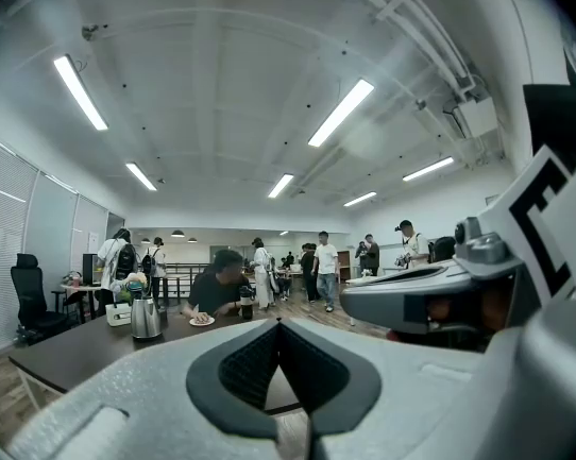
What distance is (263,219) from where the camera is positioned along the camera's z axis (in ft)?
17.570

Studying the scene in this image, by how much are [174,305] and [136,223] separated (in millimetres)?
2782

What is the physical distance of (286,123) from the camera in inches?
114.90

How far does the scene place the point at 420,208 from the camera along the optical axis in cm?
418.2

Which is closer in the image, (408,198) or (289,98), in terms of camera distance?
(289,98)

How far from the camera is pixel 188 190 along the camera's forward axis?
14.758ft

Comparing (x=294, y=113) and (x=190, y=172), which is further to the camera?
(x=190, y=172)

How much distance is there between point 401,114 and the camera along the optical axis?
232.0 cm

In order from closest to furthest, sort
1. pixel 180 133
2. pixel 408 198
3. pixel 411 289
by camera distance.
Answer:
pixel 411 289, pixel 180 133, pixel 408 198

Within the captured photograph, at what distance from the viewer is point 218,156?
12.315ft

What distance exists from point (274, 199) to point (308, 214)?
1411 mm

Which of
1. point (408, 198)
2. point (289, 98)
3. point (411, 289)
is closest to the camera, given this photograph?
point (411, 289)

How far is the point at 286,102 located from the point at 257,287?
382.5cm

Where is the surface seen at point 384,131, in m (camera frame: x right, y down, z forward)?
(1.986, -2.064, 2.806)

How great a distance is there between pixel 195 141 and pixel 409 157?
5.201 meters

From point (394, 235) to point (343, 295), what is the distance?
19.522 ft

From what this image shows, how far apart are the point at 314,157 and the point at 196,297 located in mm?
3901

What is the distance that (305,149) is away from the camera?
361.3cm

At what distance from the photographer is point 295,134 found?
318.7 centimetres

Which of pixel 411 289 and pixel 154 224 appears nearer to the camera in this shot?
pixel 411 289

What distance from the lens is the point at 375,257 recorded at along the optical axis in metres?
3.704

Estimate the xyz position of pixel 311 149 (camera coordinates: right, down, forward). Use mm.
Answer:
(571, -1919, 3609)

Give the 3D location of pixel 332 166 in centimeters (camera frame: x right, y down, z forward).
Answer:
(119.3, -173.4, 416.5)
